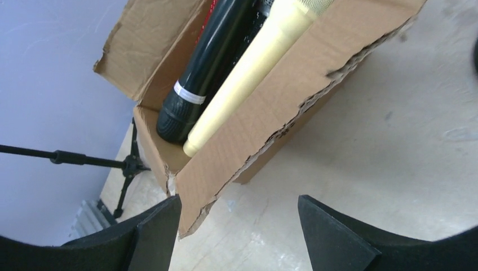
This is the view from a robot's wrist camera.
My fingers vs the cardboard box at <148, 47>: how far apart, left to right?
[A] left: 0.11 m
[B] right: 0.11 m
Answer: [A]
What is the separation between the fingertips and the black microphone at <180, 113>?
[A] 0.16 m
[B] 0.07 m
Answer: [A]
Does the ray from the fingers go within 0.04 m of the cream microphone at <294, 13>?
[A] Yes
[B] No
Answer: [B]
I want to know how far the cream microphone at <294, 13> is from the camera.
[A] 0.19 m
[B] 0.35 m
Answer: [A]
Compute the distance along the gripper's forward axis from the finger tips to the cardboard box.
[A] 0.21 m
[B] 0.11 m
[C] 0.06 m
[D] 0.03 m
Answer: [A]
